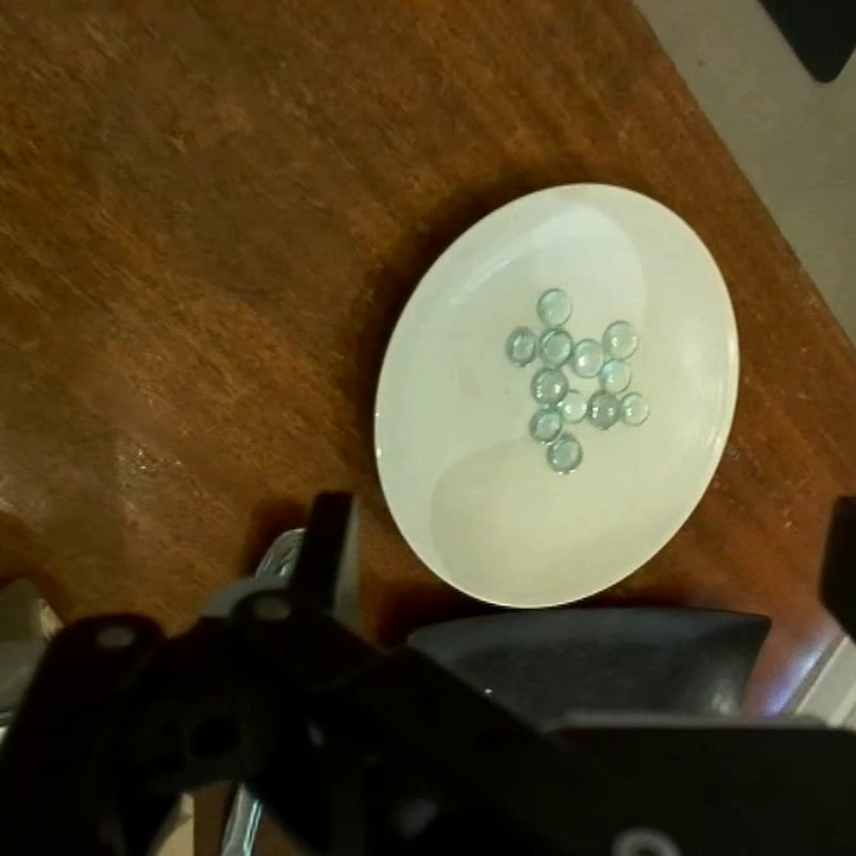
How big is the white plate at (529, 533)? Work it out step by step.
Real size ≈ 21.6 cm
Edge pixels: (469, 593), (645, 196)
Apparent size = √((645 − 469)² + (593 − 196)²) = 434 px
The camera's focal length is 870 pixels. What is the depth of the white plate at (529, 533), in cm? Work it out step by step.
Distance = focal length × real size / apparent size = 870 × 21.6 / 434 = 43.3 cm
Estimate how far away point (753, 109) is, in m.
1.44
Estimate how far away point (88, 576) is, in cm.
38.3
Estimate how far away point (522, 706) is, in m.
0.48
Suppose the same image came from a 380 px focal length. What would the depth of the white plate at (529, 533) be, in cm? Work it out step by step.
Distance = focal length × real size / apparent size = 380 × 21.6 / 434 = 18.9 cm
